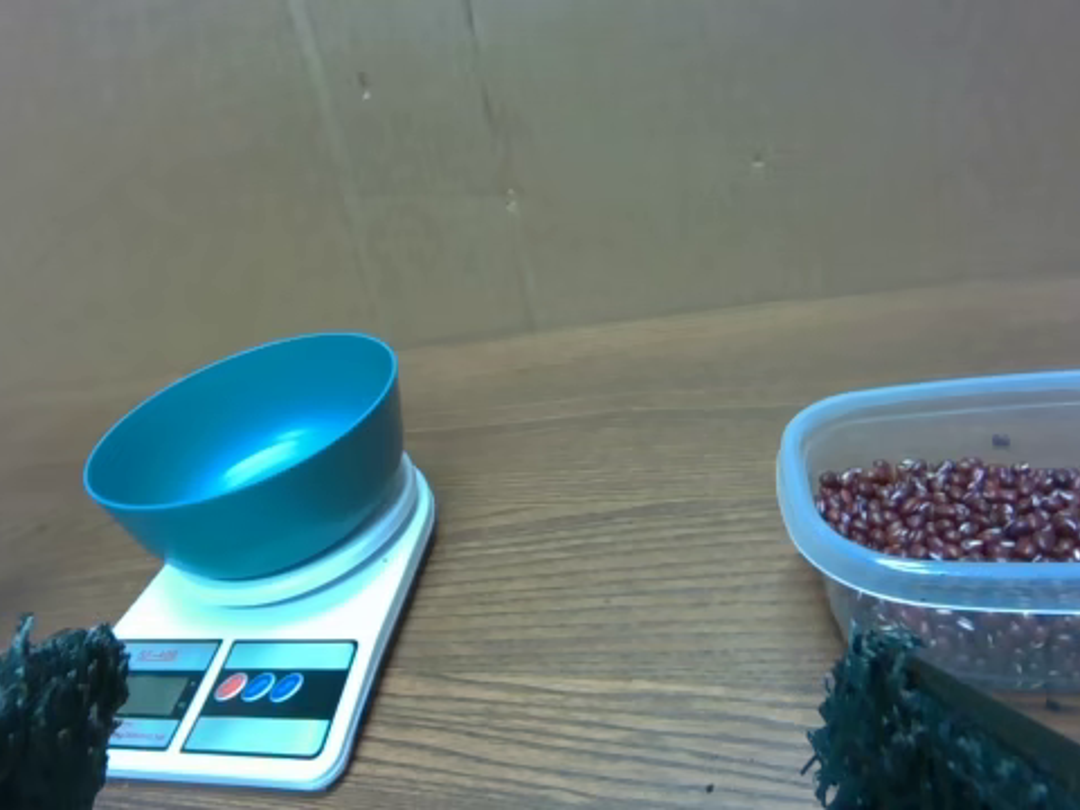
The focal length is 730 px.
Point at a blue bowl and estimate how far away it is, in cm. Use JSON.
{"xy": [226, 514], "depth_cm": 32.1}
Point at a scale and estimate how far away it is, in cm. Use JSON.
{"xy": [259, 651], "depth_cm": 34.3}
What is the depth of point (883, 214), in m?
0.539
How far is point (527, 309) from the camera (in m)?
0.640
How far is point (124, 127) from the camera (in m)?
0.634
